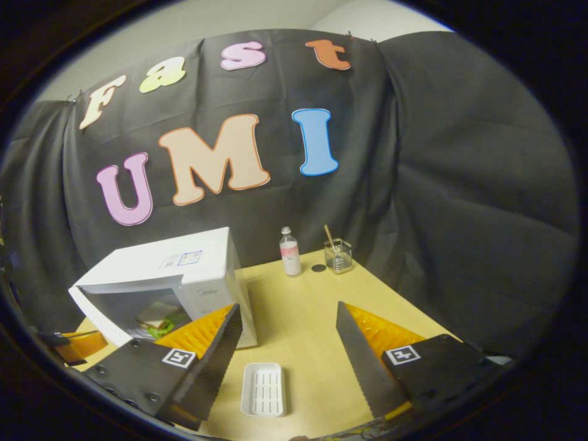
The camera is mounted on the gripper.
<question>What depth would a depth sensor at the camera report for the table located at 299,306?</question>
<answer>The z-distance from the camera to the table located at 299,306 is 510 mm.</answer>
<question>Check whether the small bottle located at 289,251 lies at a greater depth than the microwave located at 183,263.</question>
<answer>Yes</answer>
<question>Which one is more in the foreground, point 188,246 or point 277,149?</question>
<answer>Comparing point 188,246 with point 277,149, the nearer to the camera is point 188,246.</answer>
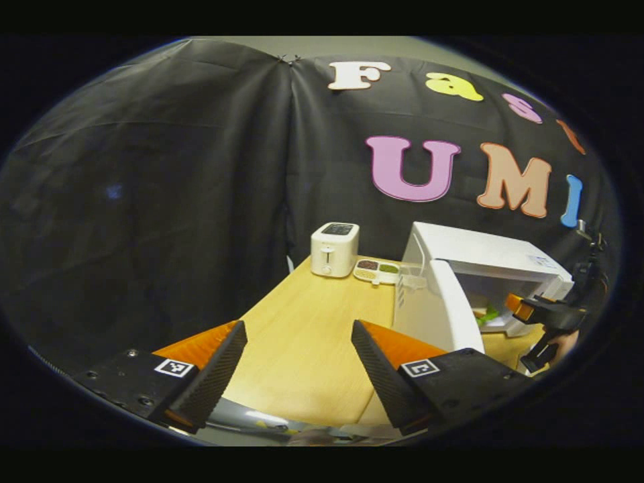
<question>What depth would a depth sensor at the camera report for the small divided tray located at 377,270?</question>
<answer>The z-distance from the camera to the small divided tray located at 377,270 is 696 mm.</answer>
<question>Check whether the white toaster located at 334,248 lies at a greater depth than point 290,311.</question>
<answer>Yes</answer>
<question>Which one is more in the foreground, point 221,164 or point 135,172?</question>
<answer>Comparing point 221,164 with point 135,172, the nearer to the camera is point 135,172.</answer>
